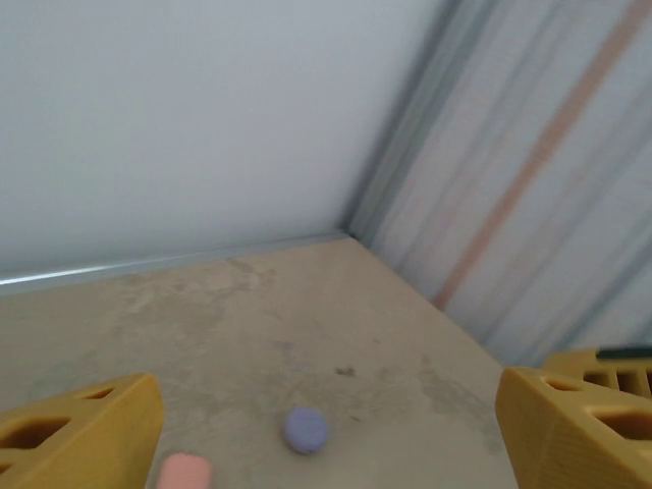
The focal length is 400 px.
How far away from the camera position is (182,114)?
570mm

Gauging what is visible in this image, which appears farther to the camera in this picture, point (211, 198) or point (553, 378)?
point (211, 198)

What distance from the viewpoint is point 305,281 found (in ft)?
2.30

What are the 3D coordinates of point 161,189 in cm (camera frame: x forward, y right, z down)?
(62.4, -25.3, -8.2)

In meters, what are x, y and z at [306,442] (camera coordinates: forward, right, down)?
(0.419, -0.017, 0.213)

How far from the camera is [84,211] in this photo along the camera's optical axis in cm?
56.2

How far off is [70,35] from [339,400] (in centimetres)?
52.8

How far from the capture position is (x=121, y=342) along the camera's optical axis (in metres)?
0.45

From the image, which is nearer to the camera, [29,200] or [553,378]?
[553,378]

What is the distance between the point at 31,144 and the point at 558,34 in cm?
81.8

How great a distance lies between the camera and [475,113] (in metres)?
0.78

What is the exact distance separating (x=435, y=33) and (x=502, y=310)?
1.902ft

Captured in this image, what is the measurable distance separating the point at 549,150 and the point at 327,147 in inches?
16.28

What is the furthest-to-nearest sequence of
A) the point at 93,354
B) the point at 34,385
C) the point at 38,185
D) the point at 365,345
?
the point at 365,345
the point at 38,185
the point at 93,354
the point at 34,385

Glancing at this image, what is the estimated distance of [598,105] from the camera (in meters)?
0.65

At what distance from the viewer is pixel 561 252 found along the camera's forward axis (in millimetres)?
705

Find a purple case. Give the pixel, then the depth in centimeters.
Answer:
(305,429), 42.9 centimeters

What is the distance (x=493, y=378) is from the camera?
0.68 meters
